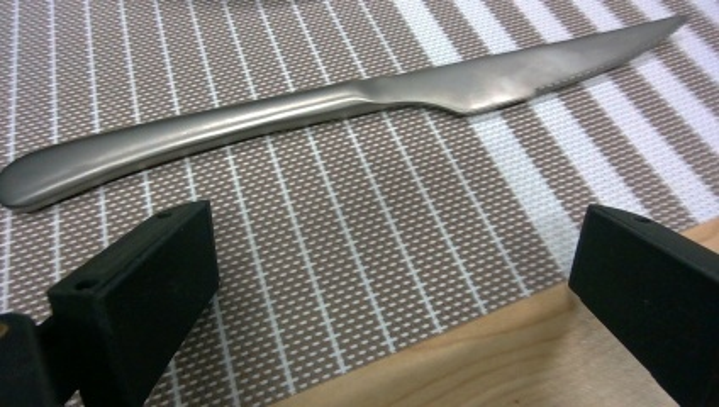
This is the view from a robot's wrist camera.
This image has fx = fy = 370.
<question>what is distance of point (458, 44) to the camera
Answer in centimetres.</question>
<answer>13.6 centimetres</answer>
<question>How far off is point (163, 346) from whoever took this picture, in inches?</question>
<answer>2.6 inches</answer>
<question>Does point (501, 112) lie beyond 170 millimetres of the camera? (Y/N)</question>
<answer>N</answer>
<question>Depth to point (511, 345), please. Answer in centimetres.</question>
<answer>9.1 centimetres</answer>
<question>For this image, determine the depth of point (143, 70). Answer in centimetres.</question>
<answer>13.0 centimetres</answer>
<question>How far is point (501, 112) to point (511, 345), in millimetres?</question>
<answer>73 millimetres</answer>
